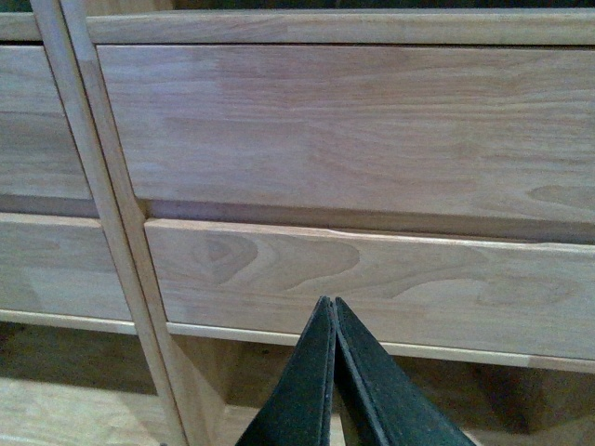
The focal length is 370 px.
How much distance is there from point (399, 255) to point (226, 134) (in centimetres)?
19.6

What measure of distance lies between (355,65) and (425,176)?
10.8 centimetres

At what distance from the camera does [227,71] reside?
284 millimetres

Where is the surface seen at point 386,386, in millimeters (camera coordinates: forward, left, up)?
(67, -16, -29)

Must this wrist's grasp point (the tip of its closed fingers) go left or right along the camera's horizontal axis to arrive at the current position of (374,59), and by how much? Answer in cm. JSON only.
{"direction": "right", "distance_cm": 4.8}

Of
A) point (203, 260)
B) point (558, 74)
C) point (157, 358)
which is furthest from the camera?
point (157, 358)

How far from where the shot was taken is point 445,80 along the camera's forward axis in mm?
269

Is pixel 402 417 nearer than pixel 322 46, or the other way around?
pixel 402 417

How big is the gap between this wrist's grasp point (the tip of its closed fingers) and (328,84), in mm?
224

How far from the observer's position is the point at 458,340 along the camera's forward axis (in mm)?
405

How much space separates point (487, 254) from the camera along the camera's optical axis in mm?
347

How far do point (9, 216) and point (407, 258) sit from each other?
415 mm

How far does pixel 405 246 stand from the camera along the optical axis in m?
0.352

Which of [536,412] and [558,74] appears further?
[536,412]

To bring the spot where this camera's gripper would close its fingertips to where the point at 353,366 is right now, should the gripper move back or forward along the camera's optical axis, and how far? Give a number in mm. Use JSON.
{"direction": "back", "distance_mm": 27}

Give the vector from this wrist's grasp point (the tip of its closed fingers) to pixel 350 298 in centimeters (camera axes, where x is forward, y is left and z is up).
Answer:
(29.3, -4.8, -5.3)

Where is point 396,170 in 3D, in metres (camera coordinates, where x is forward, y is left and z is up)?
(0.312, -0.083, 0.048)

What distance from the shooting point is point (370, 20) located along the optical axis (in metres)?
0.255

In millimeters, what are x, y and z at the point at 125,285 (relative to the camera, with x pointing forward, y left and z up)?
(416, 194, -66)

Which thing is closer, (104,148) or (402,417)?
(402,417)

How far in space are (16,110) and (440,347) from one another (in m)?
0.478

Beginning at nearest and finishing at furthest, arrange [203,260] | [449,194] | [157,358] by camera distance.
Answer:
[449,194] → [203,260] → [157,358]

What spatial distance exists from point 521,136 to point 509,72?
0.170 feet

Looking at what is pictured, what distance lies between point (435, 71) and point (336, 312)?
0.788 feet

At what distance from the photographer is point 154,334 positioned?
460mm

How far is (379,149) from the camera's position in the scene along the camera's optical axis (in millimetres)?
304

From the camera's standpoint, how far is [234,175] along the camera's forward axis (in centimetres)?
33.3
